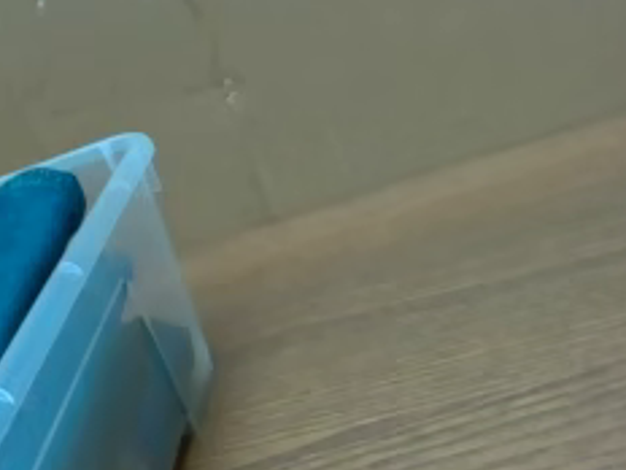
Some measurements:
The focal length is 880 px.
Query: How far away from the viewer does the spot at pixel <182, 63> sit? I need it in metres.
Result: Close to 0.61m.
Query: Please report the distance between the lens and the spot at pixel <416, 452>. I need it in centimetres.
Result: Roughly 38cm.
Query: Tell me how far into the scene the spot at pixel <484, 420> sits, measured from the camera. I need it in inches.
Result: The spot at pixel <484, 420> sits about 15in away.
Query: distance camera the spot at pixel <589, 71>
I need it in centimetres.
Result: 61cm from the camera.
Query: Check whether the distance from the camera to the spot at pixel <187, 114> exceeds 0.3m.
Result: yes
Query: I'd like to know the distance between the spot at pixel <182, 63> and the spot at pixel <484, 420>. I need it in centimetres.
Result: 34cm or so.
